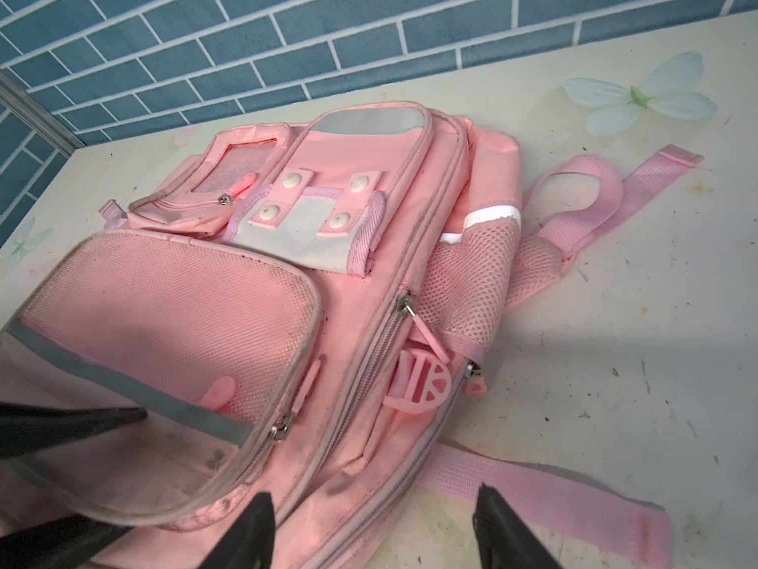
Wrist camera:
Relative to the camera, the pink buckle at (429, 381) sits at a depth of 0.17 meters.
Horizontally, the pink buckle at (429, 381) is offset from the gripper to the right.
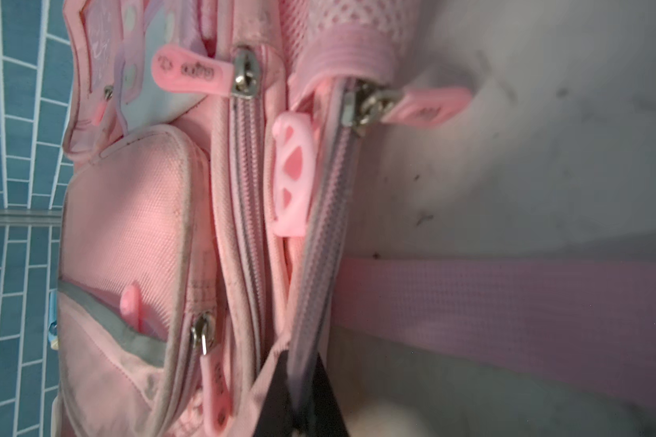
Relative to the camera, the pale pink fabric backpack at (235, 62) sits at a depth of 0.09 meters.
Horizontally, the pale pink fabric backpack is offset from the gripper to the left.
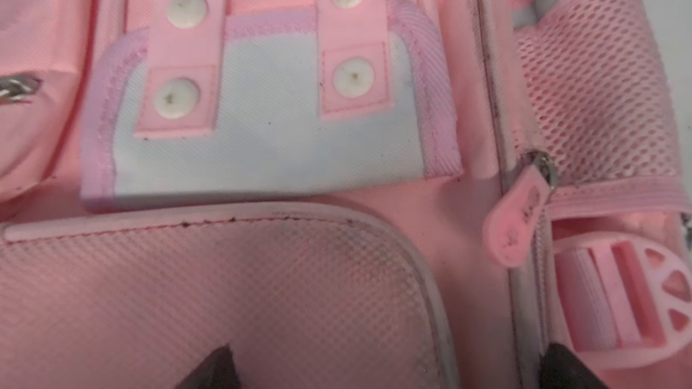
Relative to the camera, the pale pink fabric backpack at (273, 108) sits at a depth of 0.11 meters.
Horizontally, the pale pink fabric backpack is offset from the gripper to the left.
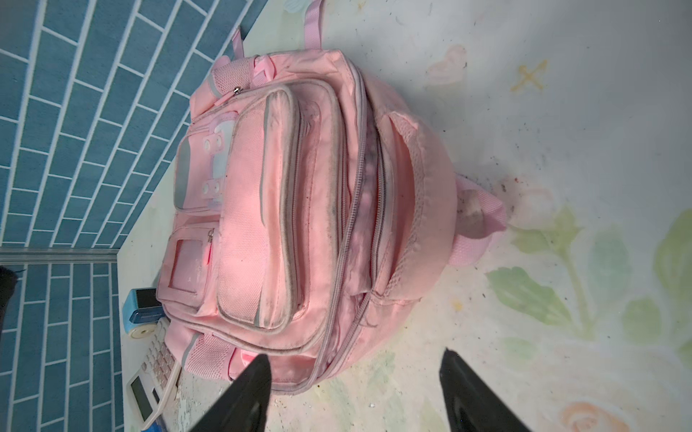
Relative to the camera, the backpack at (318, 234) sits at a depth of 0.20 meters.
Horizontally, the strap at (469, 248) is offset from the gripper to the right.
